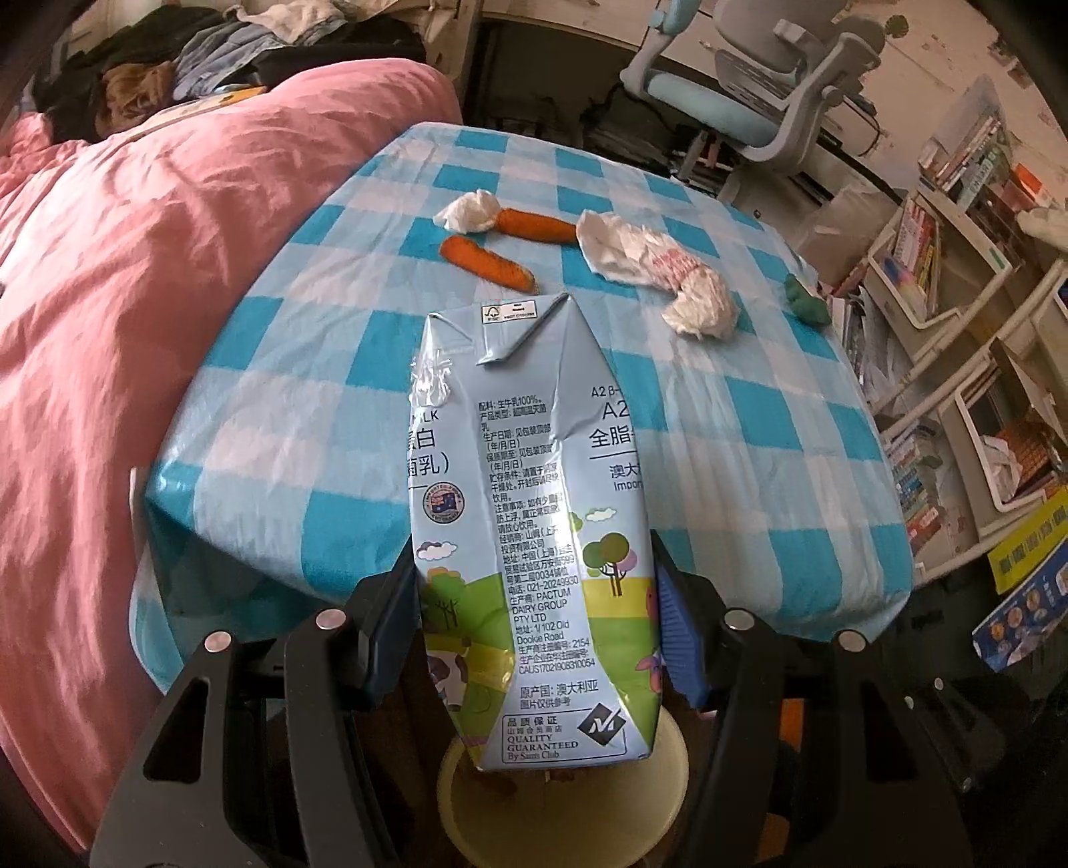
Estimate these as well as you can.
Q: Not the pixel distance, the real one: how far is the checked tablecloth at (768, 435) from the pale blue milk carton at (528, 534), in inches? Answer in a sentence.
A: Measured in 3D, the distance from the checked tablecloth to the pale blue milk carton is 8.2 in.
Q: What's the camera's distance to the checked tablecloth, in inches? Answer in a sentence.
A: From the look of it, the checked tablecloth is 9.3 in from the camera.
Q: Give your best guess for how wide the pale blue milk carton is. Measure in inches. Answer in a sentence.
A: The pale blue milk carton is approximately 2.3 in in width.
